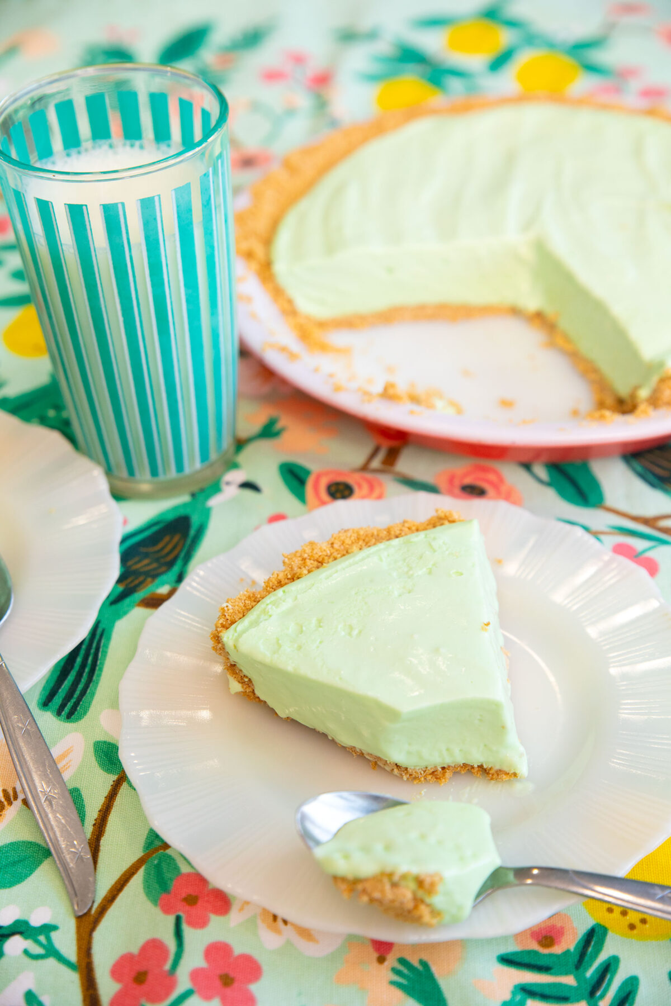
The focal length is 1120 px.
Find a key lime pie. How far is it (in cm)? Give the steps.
Position in the image: (384, 649)
Edges: (249, 588), (511, 706)
Size in pixels = √((511 − 249)² + (706 − 588)²) = 287 px
Real size ≈ 9.5 cm
Depth = focal length × real size ÷ size in pixels = 1120 × 9.5 ÷ 287 = 37.1 cm
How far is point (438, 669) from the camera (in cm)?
35.9
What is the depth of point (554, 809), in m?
0.351
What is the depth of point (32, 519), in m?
0.433
